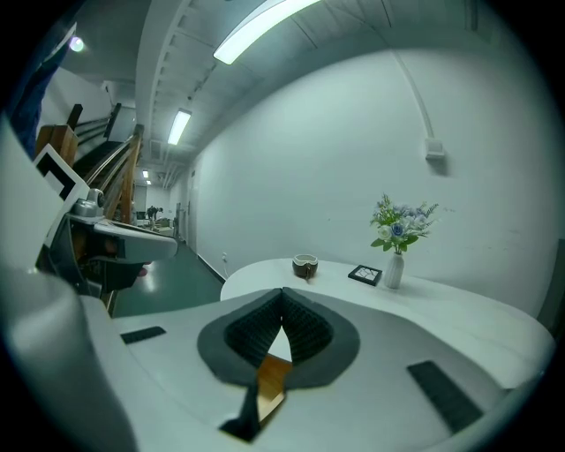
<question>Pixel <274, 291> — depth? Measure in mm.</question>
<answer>About 100 millimeters.</answer>
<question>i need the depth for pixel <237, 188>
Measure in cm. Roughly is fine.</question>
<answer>Maybe 136 centimeters.</answer>
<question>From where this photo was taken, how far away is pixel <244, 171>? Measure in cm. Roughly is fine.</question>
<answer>Approximately 126 centimeters.</answer>
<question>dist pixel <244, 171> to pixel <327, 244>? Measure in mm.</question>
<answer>Straight line: 1034 millimeters.</answer>
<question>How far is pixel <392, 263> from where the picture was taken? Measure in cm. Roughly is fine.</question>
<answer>It's roughly 39 centimeters from the lens.</answer>
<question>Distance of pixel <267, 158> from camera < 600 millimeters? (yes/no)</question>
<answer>no</answer>
